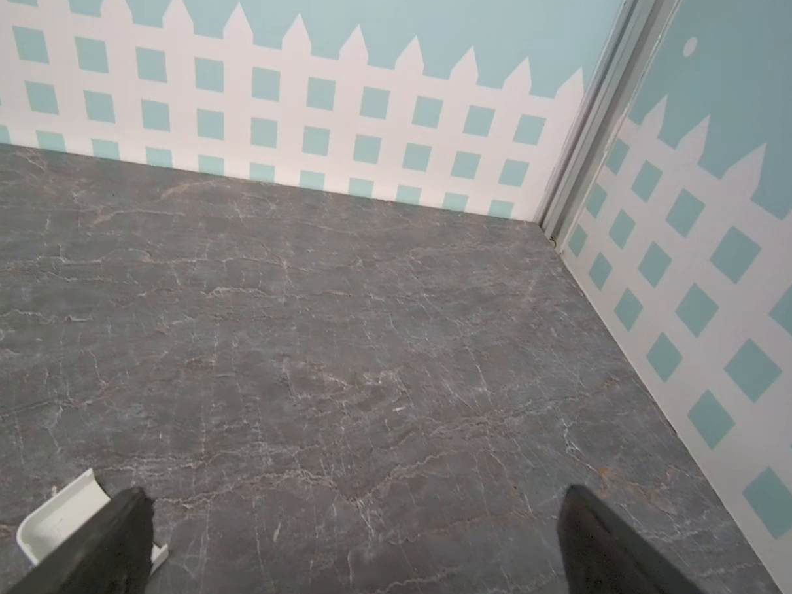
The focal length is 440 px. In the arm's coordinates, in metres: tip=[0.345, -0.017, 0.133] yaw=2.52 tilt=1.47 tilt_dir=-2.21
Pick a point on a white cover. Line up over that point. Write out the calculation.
White cover: at (57, 521)
Spot straight below the gripper: below the image
Offset right in the image ≈ -0.114 m
Offset up in the image ≈ 0.058 m
Image right, in the arm's axes = (cos(yaw), sin(yaw)) = (cos(2.52), sin(2.52)) = (-0.813, 0.582)
Image up, in the arm's axes = (-sin(yaw), cos(yaw)) = (-0.582, -0.813)
Move = offset right × image right + offset up × image up = -0.114 × (-0.813, 0.582) + 0.058 × (-0.582, -0.813) = (0.059, -0.114) m
Target = tip + move = (0.345, -0.017) + (0.059, -0.114) = (0.404, -0.131) m
Length of the move = √(0.059² + (-0.114)²) = 0.128 m
Lined up before the move (within 0.02 m)? 0.128 ≥ 0.02, so no
